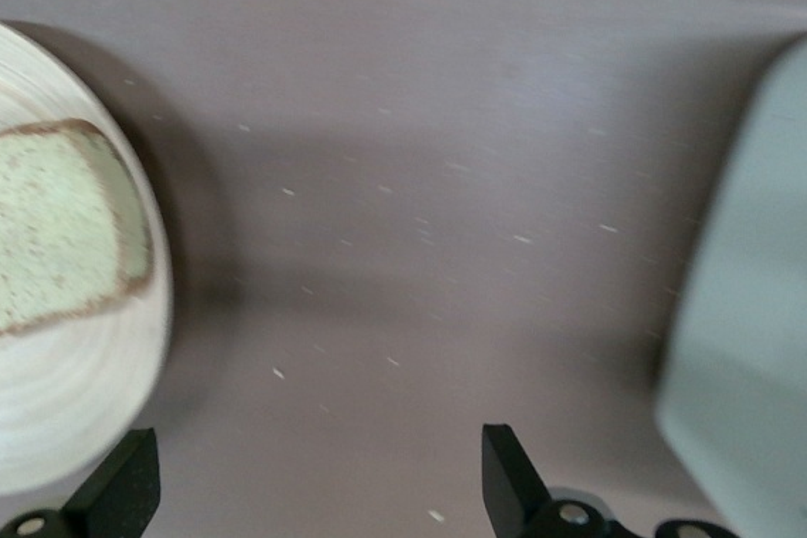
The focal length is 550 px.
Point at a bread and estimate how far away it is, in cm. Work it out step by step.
Pixel: (36, 213)
Opposite edges: (6, 130), (66, 317)
Size in the image = sqrt((66 - 6)^2 + (317 - 130)^2) = 196 px
Actual size ≈ 11.1 cm
Distance = focal length * actual size / size in the image = 550 * 11.1 / 196 = 31.1 cm
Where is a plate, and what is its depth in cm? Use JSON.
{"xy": [4, 415], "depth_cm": 36.8}
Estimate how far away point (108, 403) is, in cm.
33.9
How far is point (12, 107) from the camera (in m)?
0.320
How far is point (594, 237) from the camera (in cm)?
30.9
